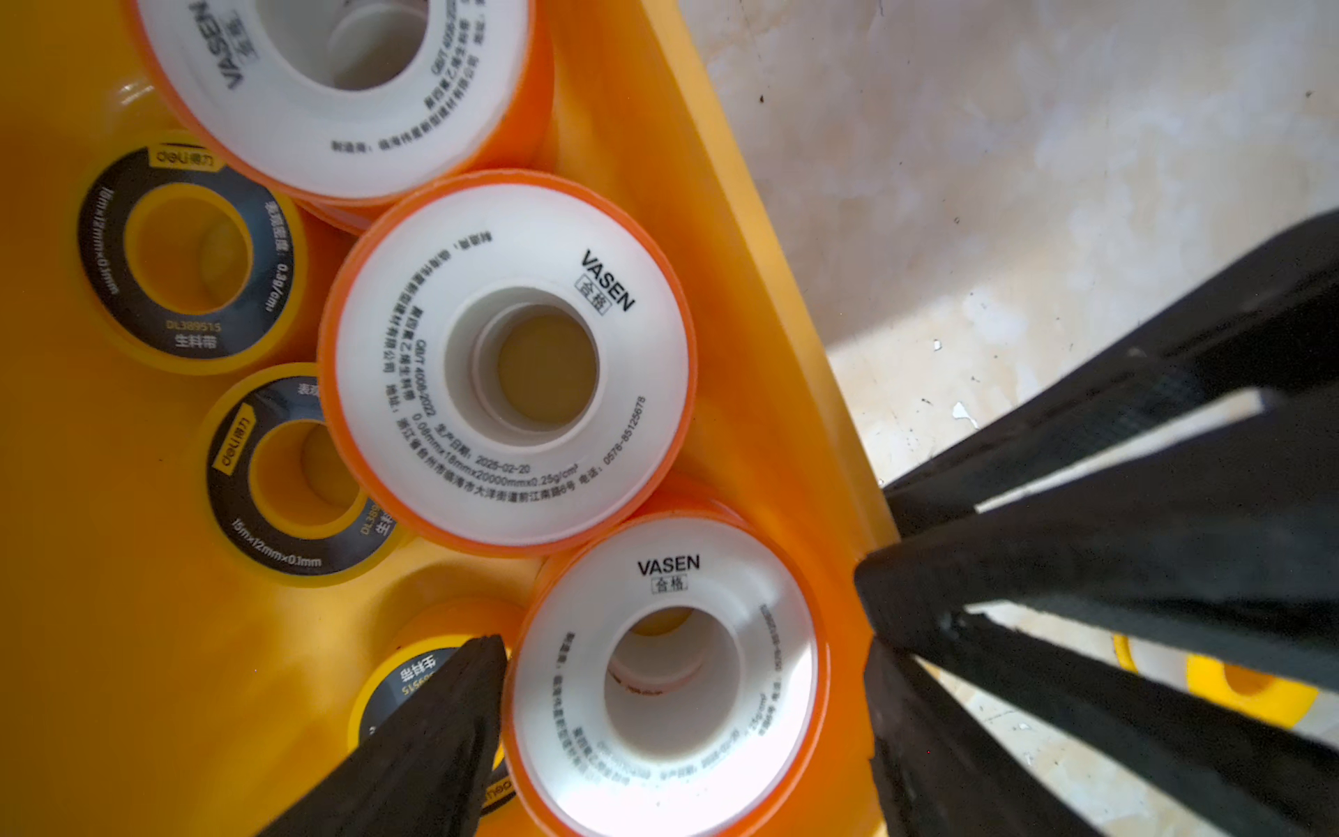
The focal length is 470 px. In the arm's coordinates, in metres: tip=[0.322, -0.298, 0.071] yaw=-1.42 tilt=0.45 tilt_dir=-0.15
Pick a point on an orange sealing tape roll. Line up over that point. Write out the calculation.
Orange sealing tape roll: at (666, 732)
Spot straight below the gripper: (661, 616)
Gap right in the image ≈ -0.001 m
Gap up in the image ≈ -0.017 m
Image right, in the arm's axes = (cos(yaw), sin(yaw)) = (cos(-1.42), sin(-1.42)) = (0.150, -0.989)
Image up, in the arm's axes = (-sin(yaw), cos(yaw)) = (0.989, 0.150)
Move = gap right * image right + gap up * image up = -0.001 * (0.150, -0.989) + (-0.017) * (0.989, 0.150) = (-0.017, -0.002) m
New position = tip + move = (0.322, -0.298) + (-0.017, -0.002) = (0.305, -0.300) m
Length of the move = sqrt((-0.017)^2 + (-0.002)^2) = 0.017 m
Already lined up (within 0.02 m)? 0.017 < 0.02, so yes
